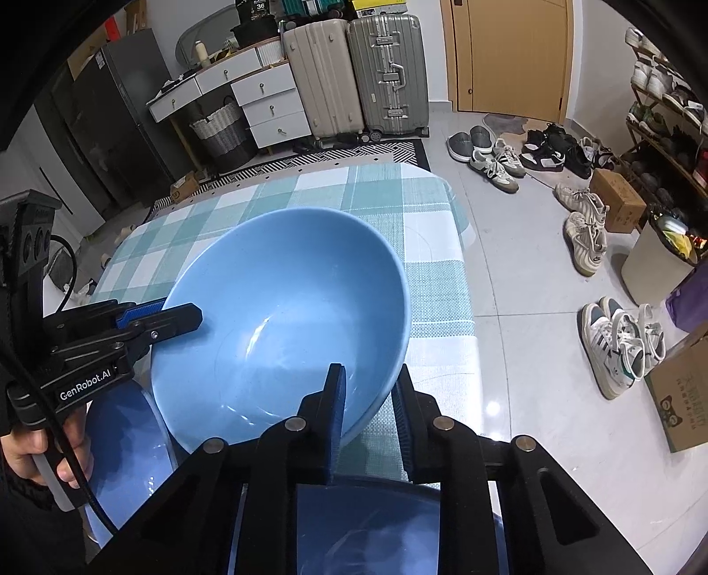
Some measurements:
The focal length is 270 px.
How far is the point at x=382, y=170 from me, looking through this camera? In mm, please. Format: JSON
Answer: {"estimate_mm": 392}
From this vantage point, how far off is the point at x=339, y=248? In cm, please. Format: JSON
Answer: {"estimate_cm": 20.5}
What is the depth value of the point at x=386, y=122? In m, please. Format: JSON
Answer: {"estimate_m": 1.395}
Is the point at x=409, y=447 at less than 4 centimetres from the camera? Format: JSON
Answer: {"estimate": false}
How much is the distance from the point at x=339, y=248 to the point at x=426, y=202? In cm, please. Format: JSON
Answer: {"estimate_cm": 19.0}
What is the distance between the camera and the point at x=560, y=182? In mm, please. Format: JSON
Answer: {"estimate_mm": 1078}
